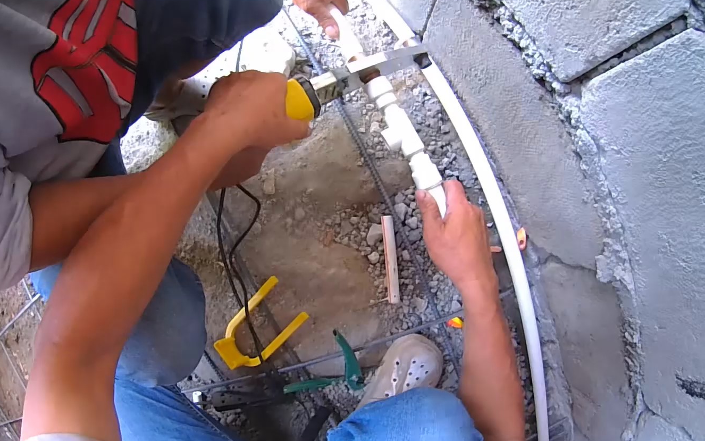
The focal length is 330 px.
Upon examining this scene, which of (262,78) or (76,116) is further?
(262,78)

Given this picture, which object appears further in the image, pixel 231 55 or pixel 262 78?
pixel 231 55

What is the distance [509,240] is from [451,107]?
222 millimetres

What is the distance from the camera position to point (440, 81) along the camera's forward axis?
46.9cm

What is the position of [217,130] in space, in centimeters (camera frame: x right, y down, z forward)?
(-10.8, -7.6, 24.5)

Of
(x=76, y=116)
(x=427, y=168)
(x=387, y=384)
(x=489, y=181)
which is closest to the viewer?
(x=76, y=116)

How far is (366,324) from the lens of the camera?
590 millimetres

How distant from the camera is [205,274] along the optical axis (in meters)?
0.584

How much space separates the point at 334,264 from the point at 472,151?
30.4 cm

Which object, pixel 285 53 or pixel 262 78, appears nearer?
pixel 262 78

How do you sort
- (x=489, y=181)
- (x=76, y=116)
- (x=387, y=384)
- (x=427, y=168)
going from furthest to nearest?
(x=387, y=384) > (x=489, y=181) > (x=427, y=168) > (x=76, y=116)

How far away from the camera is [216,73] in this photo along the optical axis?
0.513 m

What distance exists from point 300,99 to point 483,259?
271 mm

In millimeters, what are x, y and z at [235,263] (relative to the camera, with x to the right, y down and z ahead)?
(-211, 77, 564)

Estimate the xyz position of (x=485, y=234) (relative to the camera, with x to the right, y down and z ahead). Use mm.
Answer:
(159, 14, 367)

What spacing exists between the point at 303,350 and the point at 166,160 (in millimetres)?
463

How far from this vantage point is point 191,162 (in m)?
0.231

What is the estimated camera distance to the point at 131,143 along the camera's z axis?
1.870 ft

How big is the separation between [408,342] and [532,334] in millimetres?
228

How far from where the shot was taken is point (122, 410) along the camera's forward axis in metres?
0.299

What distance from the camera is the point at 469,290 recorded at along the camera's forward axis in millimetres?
343

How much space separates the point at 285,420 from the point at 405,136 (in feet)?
1.953

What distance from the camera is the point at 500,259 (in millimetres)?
572
